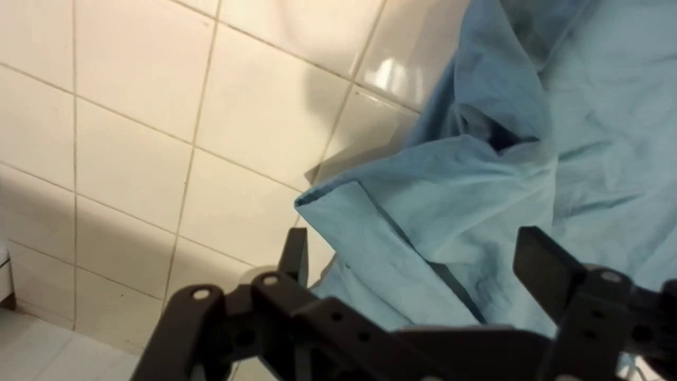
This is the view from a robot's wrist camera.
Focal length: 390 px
Along the viewing direction, how far away is the pillowcase seen at x=465, y=195?
Answer: 27.6 cm
Guess how far the spot at pixel x=662, y=185 is from the lens.
Answer: 28.6 cm
For this image, determine the depth of the spot at pixel x=477, y=119.
Answer: 25.5 cm
what is distance of the spot at pixel x=91, y=18 to the camera
Answer: 30.5 cm
i need the depth for the spot at pixel x=89, y=44
Answer: 31.7 cm
Tell me the distance between the camera and the spot at pixel x=441, y=237.
Answer: 29.2 cm
In the actual world, the spot at pixel x=477, y=119 is how far from the spot at pixel x=662, y=185?
Answer: 15.6 cm
Could you estimate how far the spot at pixel x=393, y=244 is from the camera?
Answer: 29.1 cm
